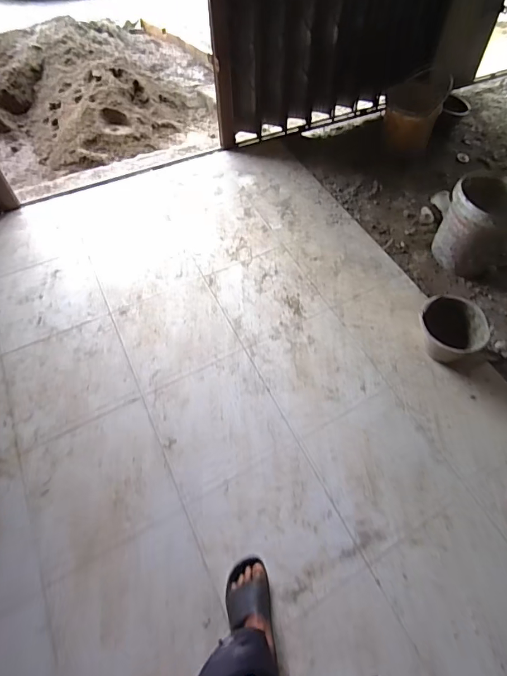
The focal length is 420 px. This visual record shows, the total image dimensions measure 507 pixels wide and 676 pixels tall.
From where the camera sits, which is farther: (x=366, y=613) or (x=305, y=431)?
(x=305, y=431)

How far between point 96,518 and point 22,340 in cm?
71.6

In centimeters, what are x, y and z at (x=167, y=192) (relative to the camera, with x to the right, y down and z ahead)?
(-41.2, -71.2, 199.8)

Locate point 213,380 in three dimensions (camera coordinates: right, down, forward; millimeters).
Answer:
(-137, 142, 1533)

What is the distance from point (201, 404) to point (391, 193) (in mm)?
1403

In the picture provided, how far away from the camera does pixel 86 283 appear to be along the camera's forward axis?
1.761 metres

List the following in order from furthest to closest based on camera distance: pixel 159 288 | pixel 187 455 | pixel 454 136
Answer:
pixel 454 136 > pixel 159 288 > pixel 187 455

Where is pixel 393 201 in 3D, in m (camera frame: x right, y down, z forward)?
(0.712, -0.690, 1.986)

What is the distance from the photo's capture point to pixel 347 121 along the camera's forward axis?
2.296m

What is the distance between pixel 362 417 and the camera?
146.0 cm

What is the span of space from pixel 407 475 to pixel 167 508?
743 mm

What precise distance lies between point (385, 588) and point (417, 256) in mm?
1267

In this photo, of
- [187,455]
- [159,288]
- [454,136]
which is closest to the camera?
[187,455]

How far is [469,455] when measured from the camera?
1373 mm

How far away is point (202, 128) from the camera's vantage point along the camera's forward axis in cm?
261.0

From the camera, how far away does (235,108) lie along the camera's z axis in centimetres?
199.5

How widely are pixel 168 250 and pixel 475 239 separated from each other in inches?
50.47

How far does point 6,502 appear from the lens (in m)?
1.353

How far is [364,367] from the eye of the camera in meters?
1.552

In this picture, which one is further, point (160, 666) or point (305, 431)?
point (305, 431)

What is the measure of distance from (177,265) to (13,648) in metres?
1.246

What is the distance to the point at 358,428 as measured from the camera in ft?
4.727

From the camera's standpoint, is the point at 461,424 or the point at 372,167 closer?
the point at 461,424
